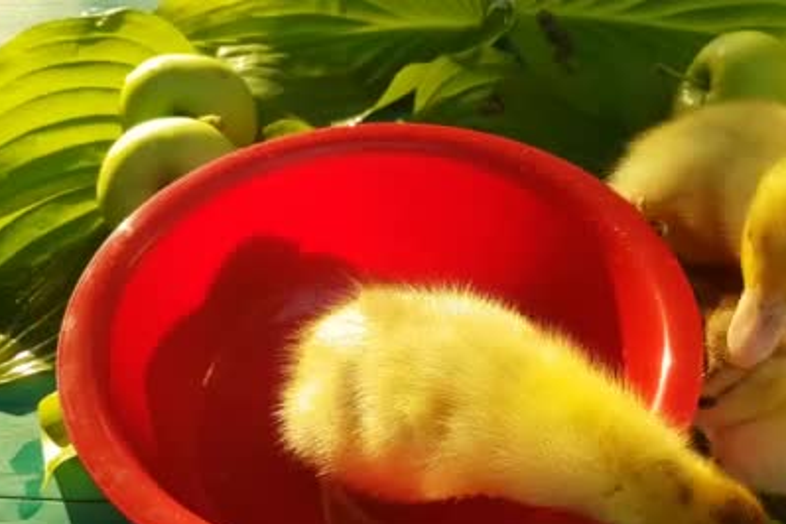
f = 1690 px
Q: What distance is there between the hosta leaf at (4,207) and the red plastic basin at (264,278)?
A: about 0.109 meters
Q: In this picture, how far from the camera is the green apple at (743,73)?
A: about 0.639 meters
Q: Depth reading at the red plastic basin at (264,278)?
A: about 0.607 meters
